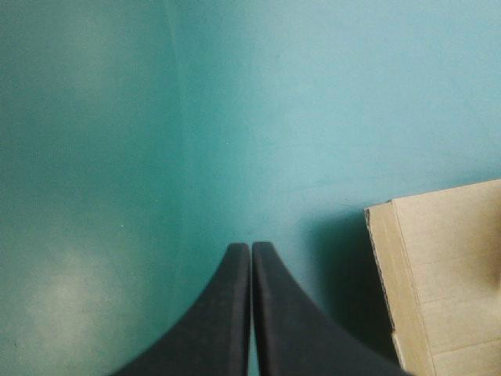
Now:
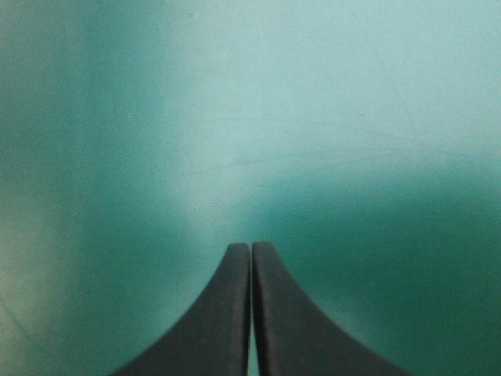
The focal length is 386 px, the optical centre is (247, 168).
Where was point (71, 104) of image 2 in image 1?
[181, 135]
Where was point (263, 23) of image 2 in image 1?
[343, 59]
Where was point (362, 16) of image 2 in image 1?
[438, 48]
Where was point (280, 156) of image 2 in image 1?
[360, 178]
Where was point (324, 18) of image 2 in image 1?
[401, 51]
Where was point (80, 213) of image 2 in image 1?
[187, 225]
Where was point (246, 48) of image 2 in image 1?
[328, 82]
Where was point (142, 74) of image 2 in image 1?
[238, 108]
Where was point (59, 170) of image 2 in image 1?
[171, 189]
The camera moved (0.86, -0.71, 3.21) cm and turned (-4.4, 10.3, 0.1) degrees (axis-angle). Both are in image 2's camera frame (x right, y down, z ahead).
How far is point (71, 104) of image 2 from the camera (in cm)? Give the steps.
Match in image 1: (181, 135)
Lens distortion: small
Corrected for the turn = (181, 135) rotated by (4.4, -10.3, -0.1) degrees = (105, 103)
Disparity in x = 105 - 71 = 34 px
Pixels from centre = 105 - 247 = -142 px
Depth = (focal length * move right - pixels from centre * move ahead) / disparity = (386 * 0.86 - (-142) * 3.21) / 34 = (331.96 - (-455.82)) / 34 = 787.78 / 34 = 23.2 cm
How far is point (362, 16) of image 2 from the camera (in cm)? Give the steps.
Match in image 1: (438, 48)
Lens distortion: small
Corrected for the turn = (438, 48) rotated by (4.4, -10.3, -0.1) degrees = (361, 24)
Disparity in y = 24 - 16 = 8 px, too small to triangulate
Estimated depth: about 28.7 cm
